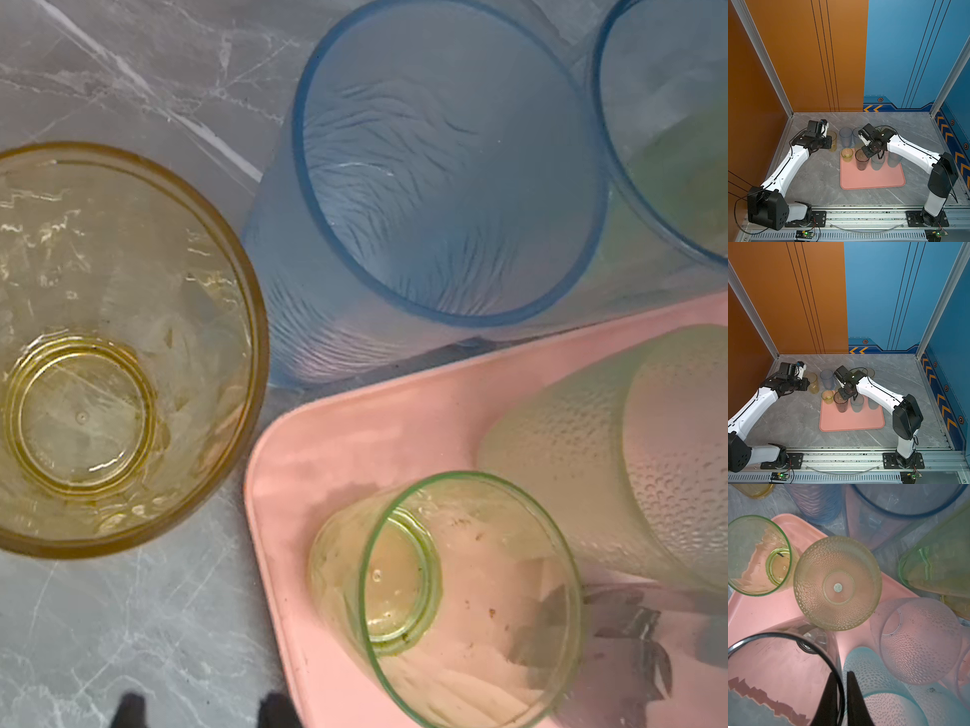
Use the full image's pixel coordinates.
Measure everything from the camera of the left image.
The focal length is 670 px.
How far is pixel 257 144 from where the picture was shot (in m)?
0.307

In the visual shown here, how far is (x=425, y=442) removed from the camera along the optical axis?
1.015ft

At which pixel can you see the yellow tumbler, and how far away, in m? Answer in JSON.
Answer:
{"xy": [65, 349], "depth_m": 0.254}

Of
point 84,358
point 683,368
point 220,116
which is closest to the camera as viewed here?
point 683,368

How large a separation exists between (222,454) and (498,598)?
0.159 m

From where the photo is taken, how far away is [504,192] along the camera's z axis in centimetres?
21.5

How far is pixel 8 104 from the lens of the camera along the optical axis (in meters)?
0.265

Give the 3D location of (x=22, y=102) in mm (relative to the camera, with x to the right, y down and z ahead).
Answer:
(-148, -107, 267)

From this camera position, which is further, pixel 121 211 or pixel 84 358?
pixel 84 358

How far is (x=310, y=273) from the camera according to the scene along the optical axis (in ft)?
0.562

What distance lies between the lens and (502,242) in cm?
21.5

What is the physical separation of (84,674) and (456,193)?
21.0 centimetres

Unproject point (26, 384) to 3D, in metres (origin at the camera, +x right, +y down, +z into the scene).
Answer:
(-0.134, 0.008, 0.247)

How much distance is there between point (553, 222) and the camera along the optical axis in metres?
0.195

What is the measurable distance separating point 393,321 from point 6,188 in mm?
94

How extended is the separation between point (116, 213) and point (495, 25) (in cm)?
10.9

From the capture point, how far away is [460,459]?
0.314 metres

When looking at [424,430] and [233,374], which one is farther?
[424,430]
